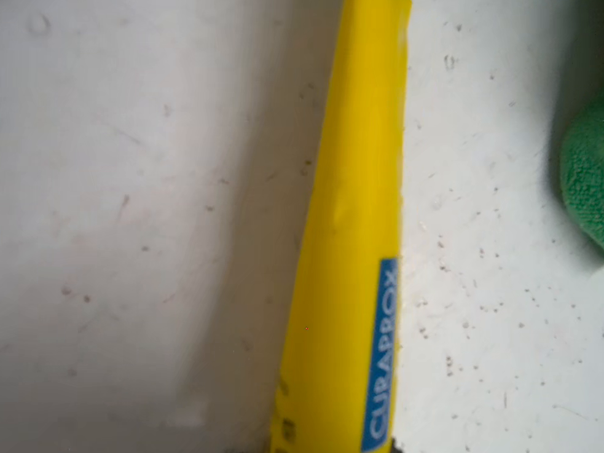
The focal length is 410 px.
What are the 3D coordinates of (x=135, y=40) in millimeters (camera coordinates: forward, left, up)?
(78, 31, 33)

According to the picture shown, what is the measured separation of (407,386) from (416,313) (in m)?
0.02

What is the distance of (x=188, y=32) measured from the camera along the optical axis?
3.21 inches

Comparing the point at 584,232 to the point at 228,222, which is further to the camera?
the point at 584,232

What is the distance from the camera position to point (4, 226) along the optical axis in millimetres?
74

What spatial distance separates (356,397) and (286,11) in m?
0.07

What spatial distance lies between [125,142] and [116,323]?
33mm

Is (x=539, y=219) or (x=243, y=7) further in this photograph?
(x=539, y=219)

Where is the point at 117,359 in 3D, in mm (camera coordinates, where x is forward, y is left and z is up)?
(82, 37, -25)

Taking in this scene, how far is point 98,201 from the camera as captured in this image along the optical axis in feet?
0.26

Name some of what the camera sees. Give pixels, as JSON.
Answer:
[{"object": "yellow plastic toothpaste tube", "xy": [351, 228]}]

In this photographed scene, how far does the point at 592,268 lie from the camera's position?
5.24 inches

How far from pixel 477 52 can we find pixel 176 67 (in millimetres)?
76

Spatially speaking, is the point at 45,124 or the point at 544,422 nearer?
the point at 45,124

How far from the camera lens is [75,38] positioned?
7.5 centimetres

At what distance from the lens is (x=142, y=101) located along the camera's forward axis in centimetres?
8.0

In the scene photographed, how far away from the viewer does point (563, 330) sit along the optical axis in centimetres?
13.0

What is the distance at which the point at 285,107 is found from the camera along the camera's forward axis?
89mm
